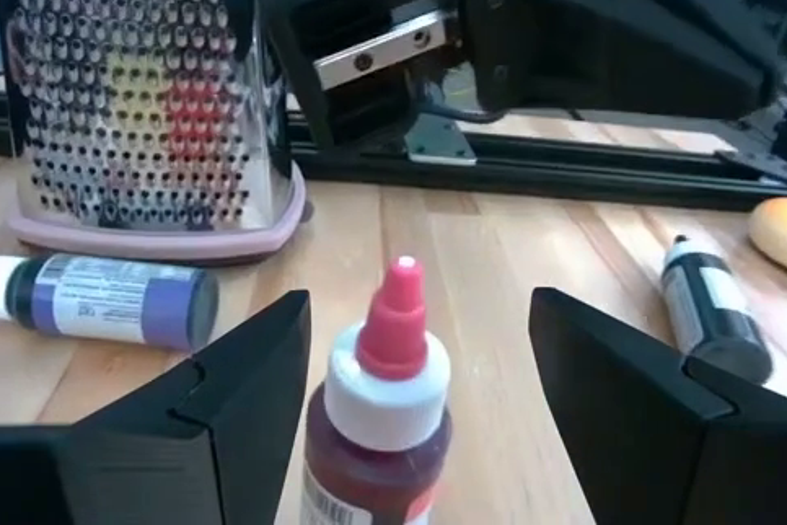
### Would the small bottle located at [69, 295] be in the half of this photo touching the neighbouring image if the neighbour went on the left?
yes

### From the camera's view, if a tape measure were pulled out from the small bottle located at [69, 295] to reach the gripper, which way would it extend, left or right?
right

